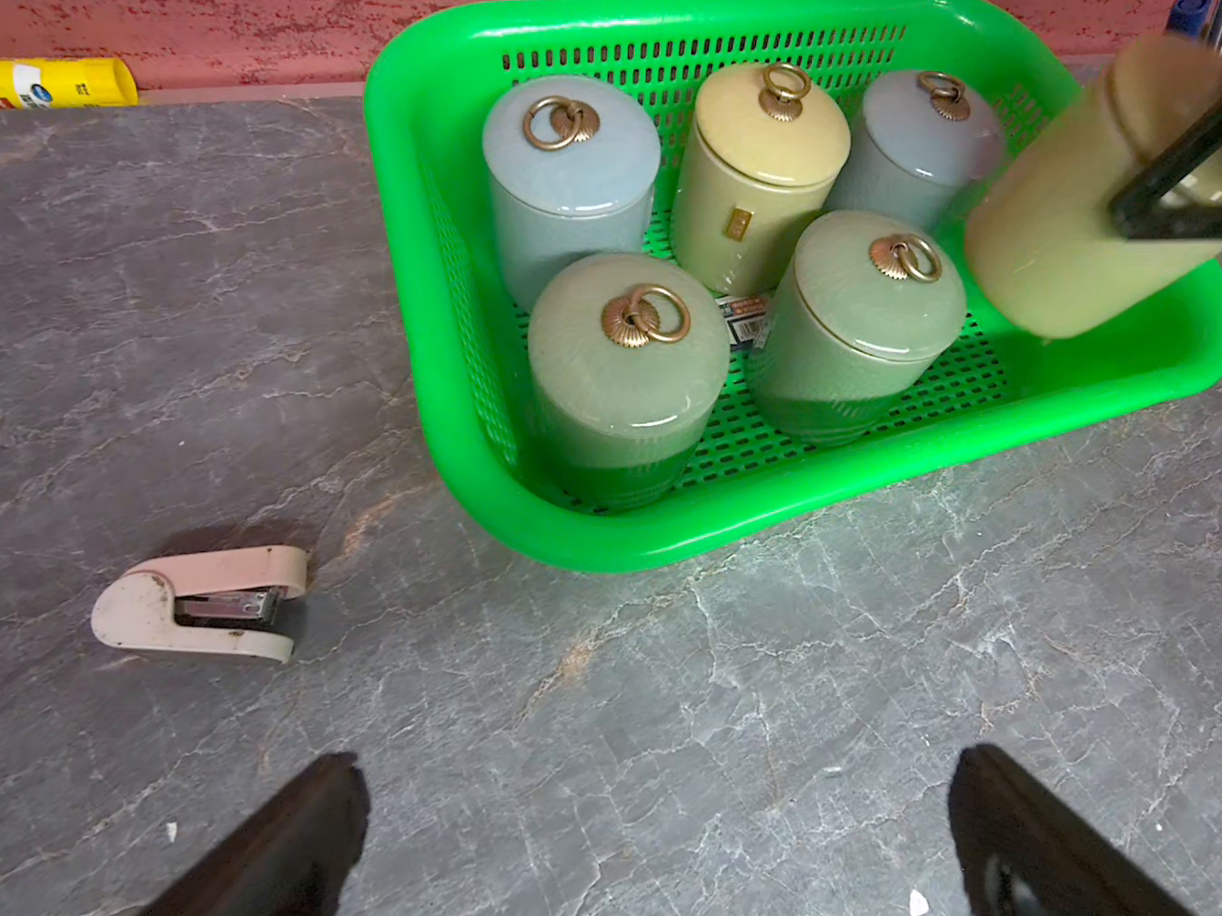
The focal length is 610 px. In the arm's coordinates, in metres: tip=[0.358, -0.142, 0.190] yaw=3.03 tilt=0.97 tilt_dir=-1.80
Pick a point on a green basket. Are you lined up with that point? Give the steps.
Green basket: pixel (397, 248)
Where the gripper would land if lowered vertically: (587, 780)
Gap right in the image ≈ -0.084 m
Gap up in the image ≈ 0.165 m
Image right, in the arm's axes = (cos(yaw), sin(yaw)) = (cos(3.03), sin(3.03)) = (-0.994, 0.111)
Image up, in the arm's axes = (-sin(yaw), cos(yaw)) = (-0.111, -0.994)
Move = gap right × image right + gap up × image up = -0.084 × (-0.994, 0.111) + 0.165 × (-0.111, -0.994) = (0.065, -0.173) m
Target = tip + move = (0.358, -0.142) + (0.065, -0.173) = (0.423, -0.315) m
Distance to move = √(0.065² + (-0.173)²) = 0.185 m
Lined up (within 0.02 m)? 0.185 ≥ 0.02, so no
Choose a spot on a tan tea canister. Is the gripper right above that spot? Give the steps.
Tan tea canister: pixel (1048, 238)
Where the gripper would land if lowered vertically: (587, 780)
Gap right in the image ≈ 0.172 m
Gap up in the image ≈ 0.182 m
Image right, in the arm's axes = (cos(yaw), sin(yaw)) = (cos(3.03), sin(3.03)) = (-0.994, 0.111)
Image up, in the arm's axes = (-sin(yaw), cos(yaw)) = (-0.111, -0.994)
Move = gap right × image right + gap up × image up = 0.172 × (-0.994, 0.111) + 0.182 × (-0.111, -0.994) = (-0.191, -0.162) m
Target = tip + move = (0.358, -0.142) + (-0.191, -0.162) = (0.167, -0.304) m
Distance to move = √((-0.191)² + (-0.162)²) = 0.250 m
Lined up (within 0.02 m)? 0.250 ≥ 0.02, so no
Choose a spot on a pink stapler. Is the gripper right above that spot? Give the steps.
Pink stapler: pixel (196, 608)
Where the gripper would land if lowered vertically: (587, 780)
Gap right in the image ≈ -0.154 m
Gap up in the image ≈ 0.056 m
Image right, in the arm's axes = (cos(yaw), sin(yaw)) = (cos(3.03), sin(3.03)) = (-0.994, 0.111)
Image up, in the arm's axes = (-sin(yaw), cos(yaw)) = (-0.111, -0.994)
Move = gap right × image right + gap up × image up = -0.154 × (-0.994, 0.111) + 0.056 × (-0.111, -0.994) = (0.147, -0.073) m
Target = tip + move = (0.358, -0.142) + (0.147, -0.073) = (0.505, -0.215) m
Distance to move = √(0.147² + (-0.073)²) = 0.164 m
Lined up (within 0.02 m)? 0.164 ≥ 0.02, so no
